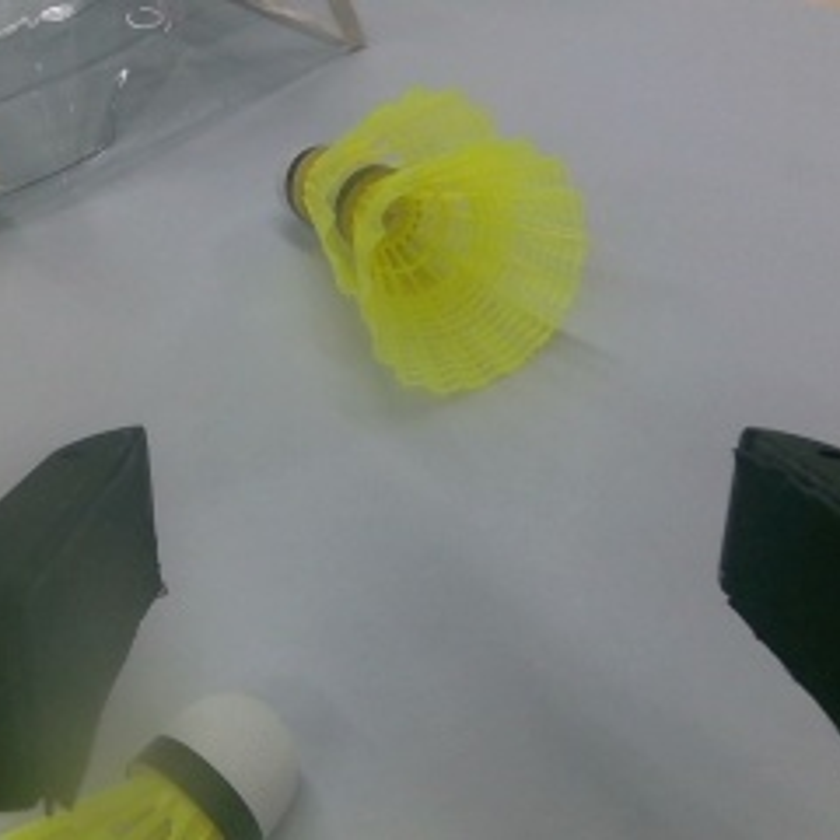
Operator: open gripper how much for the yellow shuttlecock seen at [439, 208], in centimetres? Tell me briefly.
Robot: About 6.1 centimetres, judging by the image.
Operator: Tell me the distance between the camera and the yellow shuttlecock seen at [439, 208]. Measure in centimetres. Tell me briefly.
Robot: Looks like 22.3 centimetres.
